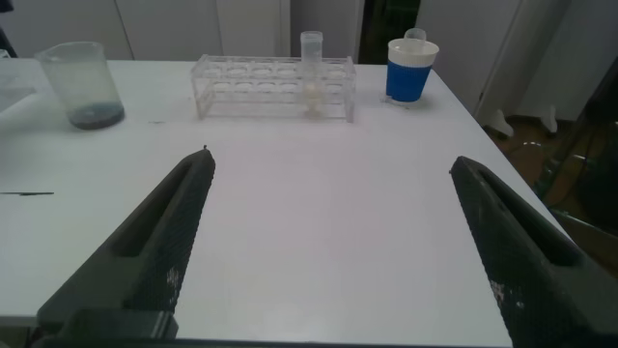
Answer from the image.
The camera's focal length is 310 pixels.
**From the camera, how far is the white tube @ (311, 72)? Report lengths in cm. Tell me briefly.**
46.3 cm or so.

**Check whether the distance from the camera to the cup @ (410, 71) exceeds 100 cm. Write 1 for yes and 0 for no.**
0

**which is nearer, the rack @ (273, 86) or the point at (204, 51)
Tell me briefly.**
The nearer one is the rack @ (273, 86).

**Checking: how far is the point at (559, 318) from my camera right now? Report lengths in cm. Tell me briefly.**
Around 6.9 cm.

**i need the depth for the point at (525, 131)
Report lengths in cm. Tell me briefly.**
About 176.1 cm.

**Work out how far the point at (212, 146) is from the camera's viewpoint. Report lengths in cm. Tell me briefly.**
Close to 42.7 cm.

